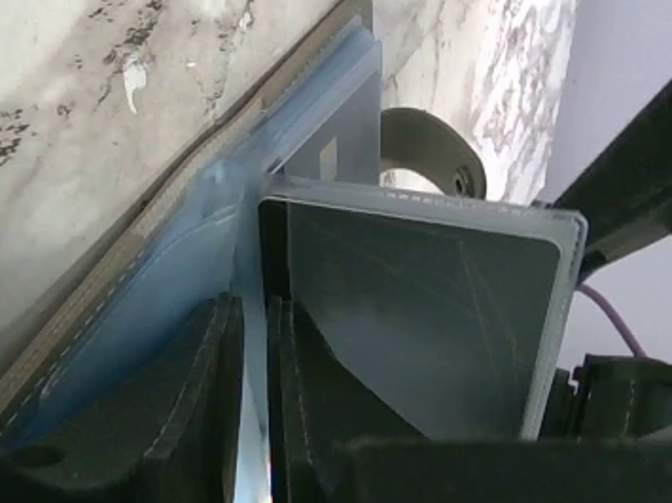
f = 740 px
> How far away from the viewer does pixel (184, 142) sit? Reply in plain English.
The distance from the camera to pixel (184, 142) comes out to 13.1 centimetres.
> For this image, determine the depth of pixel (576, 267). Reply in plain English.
In this image, the depth of pixel (576, 267) is roughly 13.4 centimetres.
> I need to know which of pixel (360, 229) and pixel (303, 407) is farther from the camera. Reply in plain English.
In terms of distance to the camera, between pixel (360, 229) and pixel (303, 407) the larger belongs to pixel (360, 229).
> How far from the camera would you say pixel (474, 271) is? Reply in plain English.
Judging by eye, pixel (474, 271) is 14.0 centimetres from the camera.
